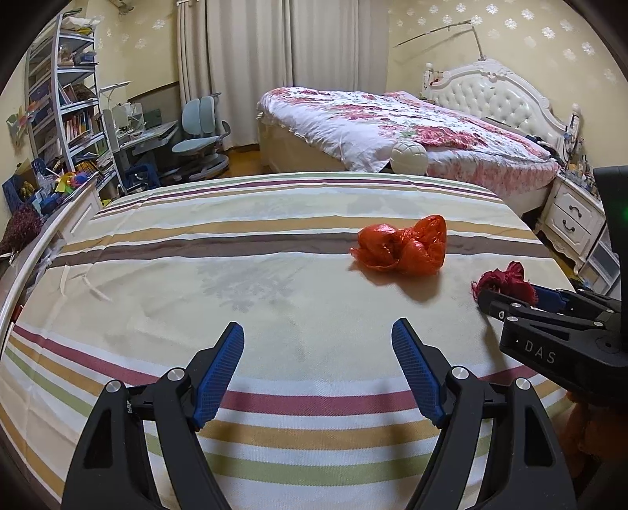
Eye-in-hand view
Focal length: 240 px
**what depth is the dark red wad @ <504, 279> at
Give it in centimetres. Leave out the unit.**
14.8

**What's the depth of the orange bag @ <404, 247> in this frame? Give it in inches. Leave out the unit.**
6.7

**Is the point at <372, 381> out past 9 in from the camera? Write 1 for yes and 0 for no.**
0

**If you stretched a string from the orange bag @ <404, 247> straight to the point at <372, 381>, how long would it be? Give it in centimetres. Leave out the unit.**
9.7

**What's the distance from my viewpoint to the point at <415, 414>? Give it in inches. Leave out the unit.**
4.2

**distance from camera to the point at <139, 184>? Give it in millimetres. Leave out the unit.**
1301

